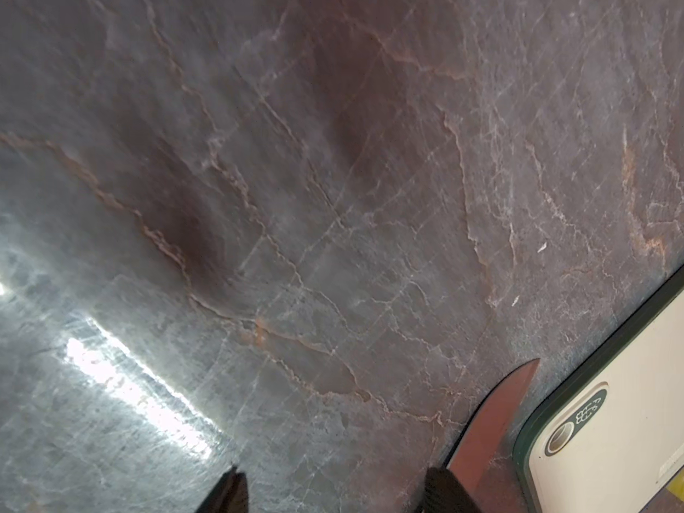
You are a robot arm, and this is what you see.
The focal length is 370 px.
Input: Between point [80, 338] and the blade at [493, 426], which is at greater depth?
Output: It would be the blade at [493, 426].
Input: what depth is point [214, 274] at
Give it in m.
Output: It's about 0.118 metres away.
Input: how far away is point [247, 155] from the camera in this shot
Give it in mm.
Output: I'd estimate 111 millimetres.
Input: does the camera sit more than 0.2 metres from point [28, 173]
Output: No
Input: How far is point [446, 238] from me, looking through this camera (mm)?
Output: Estimated at 159 millimetres.
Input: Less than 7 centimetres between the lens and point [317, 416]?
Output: No
